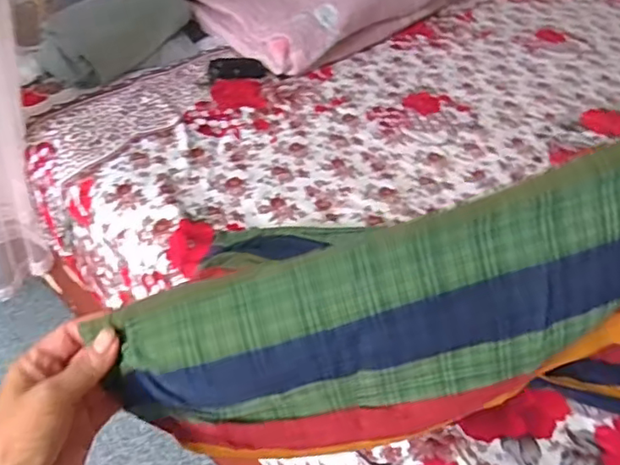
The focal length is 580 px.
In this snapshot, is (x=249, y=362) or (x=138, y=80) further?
(x=138, y=80)

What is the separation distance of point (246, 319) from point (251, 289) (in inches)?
0.76

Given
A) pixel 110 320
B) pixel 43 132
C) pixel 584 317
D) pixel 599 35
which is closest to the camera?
pixel 110 320

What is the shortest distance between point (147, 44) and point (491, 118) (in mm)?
681

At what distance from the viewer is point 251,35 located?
3.815 ft

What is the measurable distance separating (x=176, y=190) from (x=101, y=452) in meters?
0.53

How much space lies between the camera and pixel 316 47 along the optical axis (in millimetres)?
1131

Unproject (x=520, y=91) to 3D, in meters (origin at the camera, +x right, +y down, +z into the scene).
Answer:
(0.435, -0.294, 1.211)

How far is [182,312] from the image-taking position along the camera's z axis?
36.1cm

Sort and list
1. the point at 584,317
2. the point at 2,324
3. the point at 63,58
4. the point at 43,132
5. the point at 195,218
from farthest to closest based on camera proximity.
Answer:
the point at 2,324, the point at 63,58, the point at 43,132, the point at 195,218, the point at 584,317

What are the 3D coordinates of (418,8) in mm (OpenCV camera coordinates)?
(266, -552, 1417)

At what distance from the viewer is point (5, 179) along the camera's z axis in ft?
3.05

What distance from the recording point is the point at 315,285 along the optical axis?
1.194 feet

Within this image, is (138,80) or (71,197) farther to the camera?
(138,80)

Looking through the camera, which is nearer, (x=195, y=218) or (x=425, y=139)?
(x=195, y=218)

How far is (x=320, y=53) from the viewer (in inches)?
44.70

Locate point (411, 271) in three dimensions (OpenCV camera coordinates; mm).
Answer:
(63, 24, 368)

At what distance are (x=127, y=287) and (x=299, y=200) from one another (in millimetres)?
281

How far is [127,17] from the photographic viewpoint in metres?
1.08

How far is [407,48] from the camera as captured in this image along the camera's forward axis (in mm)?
1341

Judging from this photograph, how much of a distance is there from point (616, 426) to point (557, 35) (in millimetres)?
1178

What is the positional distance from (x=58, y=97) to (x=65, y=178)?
216 millimetres

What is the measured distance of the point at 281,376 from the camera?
37.6 centimetres
